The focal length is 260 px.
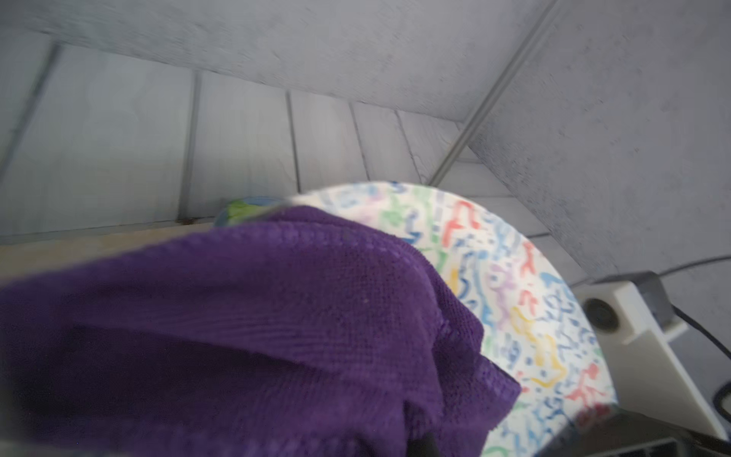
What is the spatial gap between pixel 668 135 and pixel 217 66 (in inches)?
30.13

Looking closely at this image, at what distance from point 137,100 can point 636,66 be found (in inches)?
32.06

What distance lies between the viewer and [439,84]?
58.0cm

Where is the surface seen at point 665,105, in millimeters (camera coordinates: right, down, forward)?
(527, -225, 458)

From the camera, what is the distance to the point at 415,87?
1.832 ft

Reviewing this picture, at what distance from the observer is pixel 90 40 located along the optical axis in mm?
279

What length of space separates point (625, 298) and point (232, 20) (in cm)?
47.4

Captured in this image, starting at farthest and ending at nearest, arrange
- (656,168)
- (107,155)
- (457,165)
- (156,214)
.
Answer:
(457,165), (656,168), (156,214), (107,155)

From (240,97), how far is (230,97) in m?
0.015

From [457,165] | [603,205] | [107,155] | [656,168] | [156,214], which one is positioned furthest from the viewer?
[457,165]

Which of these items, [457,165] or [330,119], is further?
[457,165]

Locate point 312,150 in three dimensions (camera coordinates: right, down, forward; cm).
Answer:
(-12.3, -17.2, 53.3)

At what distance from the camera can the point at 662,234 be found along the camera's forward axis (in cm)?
49.7

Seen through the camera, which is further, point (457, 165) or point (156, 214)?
point (457, 165)

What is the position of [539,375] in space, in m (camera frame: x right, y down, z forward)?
(0.093, 0.071, 0.142)

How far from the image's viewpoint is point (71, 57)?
0.271m

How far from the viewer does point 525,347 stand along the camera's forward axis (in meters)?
0.143

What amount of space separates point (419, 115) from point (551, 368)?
1.988ft

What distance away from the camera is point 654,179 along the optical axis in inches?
19.28

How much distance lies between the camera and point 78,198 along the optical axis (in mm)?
356

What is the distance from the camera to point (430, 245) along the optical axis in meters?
0.121

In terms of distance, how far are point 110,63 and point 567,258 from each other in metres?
0.879

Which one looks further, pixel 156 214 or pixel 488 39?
pixel 488 39
